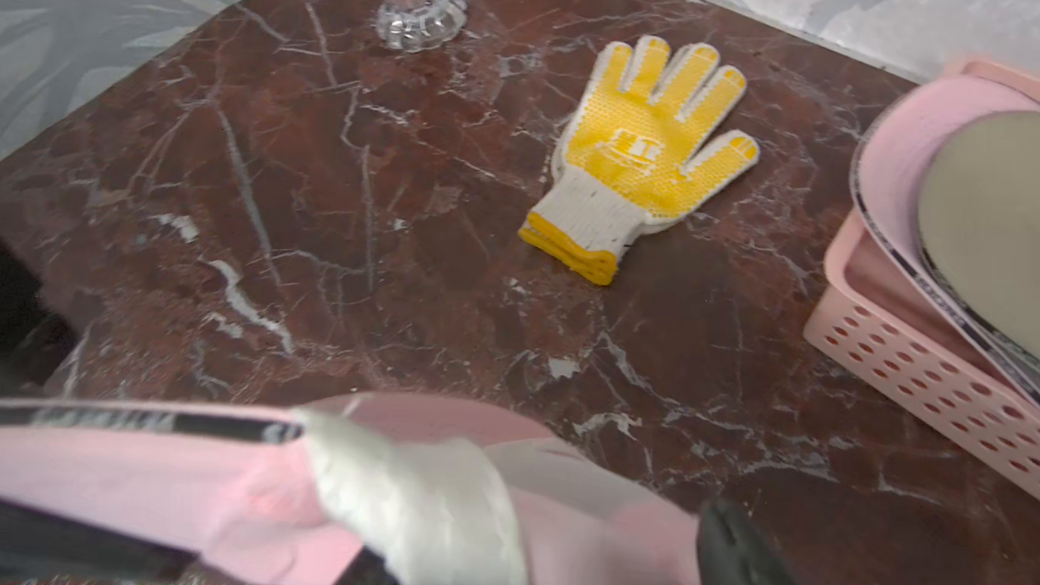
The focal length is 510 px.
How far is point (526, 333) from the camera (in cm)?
35.5
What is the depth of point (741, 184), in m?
0.403
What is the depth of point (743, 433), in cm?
31.3
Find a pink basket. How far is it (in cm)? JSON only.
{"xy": [875, 326], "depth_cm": 27.4}
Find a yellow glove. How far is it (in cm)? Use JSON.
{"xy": [634, 175], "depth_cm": 39.4}
